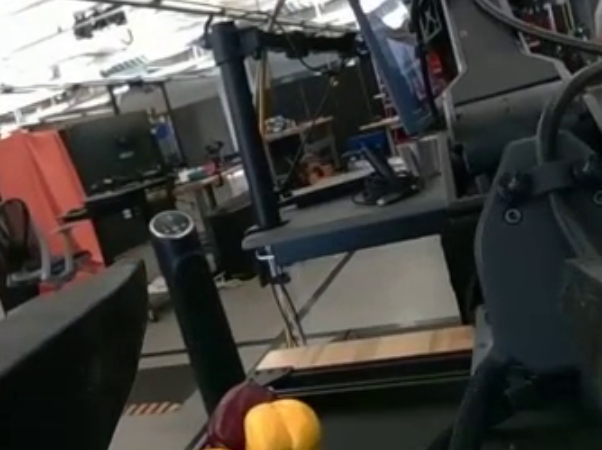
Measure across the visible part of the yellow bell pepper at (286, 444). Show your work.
Actual span ≈ 7.1 cm
Endpoints: (246, 444), (319, 444)
Apparent span = 319 - 246 = 73 px
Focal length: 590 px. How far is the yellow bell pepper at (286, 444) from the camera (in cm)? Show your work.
Distance = focal length * actual span / apparent span = 590 * 7.1 / 73 = 57.4 cm
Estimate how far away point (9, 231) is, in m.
4.686
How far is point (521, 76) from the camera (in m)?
0.291
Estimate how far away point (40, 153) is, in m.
4.781
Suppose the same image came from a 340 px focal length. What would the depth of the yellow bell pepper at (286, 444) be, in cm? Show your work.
Distance = focal length * actual span / apparent span = 340 * 7.1 / 73 = 33.1 cm
